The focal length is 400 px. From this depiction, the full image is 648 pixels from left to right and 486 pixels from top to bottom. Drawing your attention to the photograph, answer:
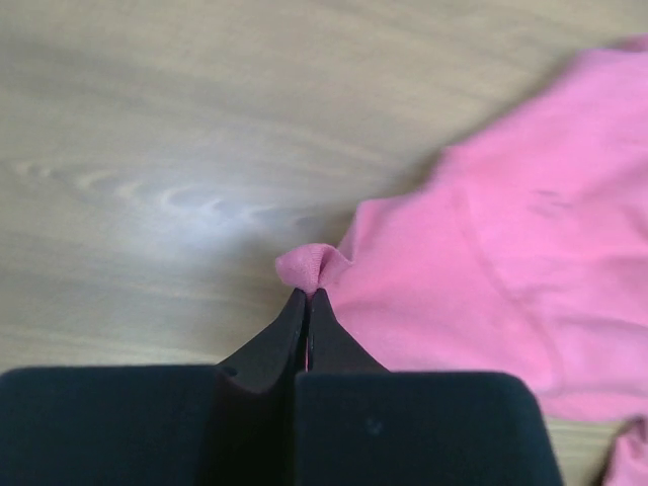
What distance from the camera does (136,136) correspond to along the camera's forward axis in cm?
23.4

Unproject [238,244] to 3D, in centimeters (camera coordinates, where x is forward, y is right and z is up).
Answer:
(24.7, -5.5, 0.3)

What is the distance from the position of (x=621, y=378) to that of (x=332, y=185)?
0.251 meters

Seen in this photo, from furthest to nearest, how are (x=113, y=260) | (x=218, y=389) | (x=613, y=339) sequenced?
(x=613, y=339), (x=113, y=260), (x=218, y=389)

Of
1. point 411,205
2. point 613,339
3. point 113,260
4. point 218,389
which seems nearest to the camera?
point 218,389

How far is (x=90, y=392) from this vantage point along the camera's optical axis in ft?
0.108

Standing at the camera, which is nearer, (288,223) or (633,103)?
(288,223)

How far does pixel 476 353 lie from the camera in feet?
0.885

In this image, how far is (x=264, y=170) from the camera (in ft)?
0.823

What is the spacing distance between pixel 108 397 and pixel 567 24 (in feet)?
1.268

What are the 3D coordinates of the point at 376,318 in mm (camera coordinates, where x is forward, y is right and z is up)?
(259, 32, -45)

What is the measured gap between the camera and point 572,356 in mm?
279

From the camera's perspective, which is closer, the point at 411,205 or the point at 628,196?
the point at 411,205

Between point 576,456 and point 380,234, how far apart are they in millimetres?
235

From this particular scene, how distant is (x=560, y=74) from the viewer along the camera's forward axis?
301 millimetres

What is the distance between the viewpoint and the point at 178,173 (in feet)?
0.785

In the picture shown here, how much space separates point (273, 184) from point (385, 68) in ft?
0.367

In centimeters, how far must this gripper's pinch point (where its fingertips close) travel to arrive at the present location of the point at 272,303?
10.7

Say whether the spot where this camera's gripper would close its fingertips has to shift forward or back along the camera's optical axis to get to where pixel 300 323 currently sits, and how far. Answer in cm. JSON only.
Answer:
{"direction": "back", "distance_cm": 4.2}

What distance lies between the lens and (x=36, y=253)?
222mm

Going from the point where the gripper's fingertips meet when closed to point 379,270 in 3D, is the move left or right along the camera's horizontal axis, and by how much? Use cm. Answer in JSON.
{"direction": "right", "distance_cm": 4.0}

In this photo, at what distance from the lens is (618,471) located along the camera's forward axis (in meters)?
0.301

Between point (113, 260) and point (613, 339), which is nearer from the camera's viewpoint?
point (113, 260)

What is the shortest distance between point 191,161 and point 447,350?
20.5 centimetres

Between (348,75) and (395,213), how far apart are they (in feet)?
0.319

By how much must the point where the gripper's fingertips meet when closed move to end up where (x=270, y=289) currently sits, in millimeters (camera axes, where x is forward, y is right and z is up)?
(101, -30, -9)

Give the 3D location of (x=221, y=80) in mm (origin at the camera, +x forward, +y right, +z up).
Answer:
(245, -66, 105)
